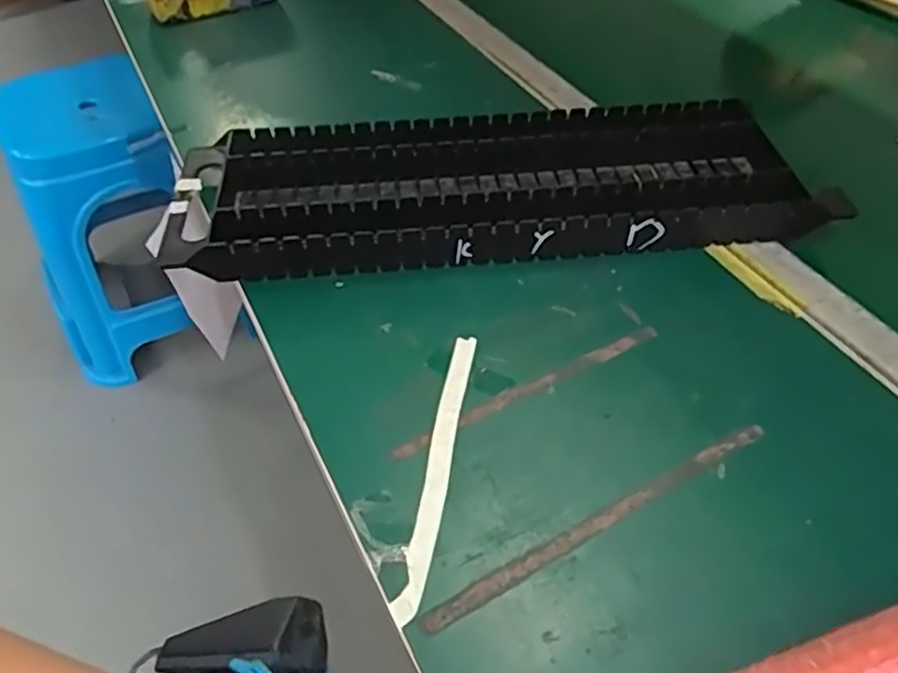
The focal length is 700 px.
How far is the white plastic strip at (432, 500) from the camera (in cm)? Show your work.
Endpoints: (472, 337), (399, 628)
Actual span ≈ 15.8 cm
Span in the image = √((472 − 399)² + (628 − 337)²) = 300 px
Depth = focal length × actual span / span in the image = 700 × 15.8 / 300 = 36.9 cm
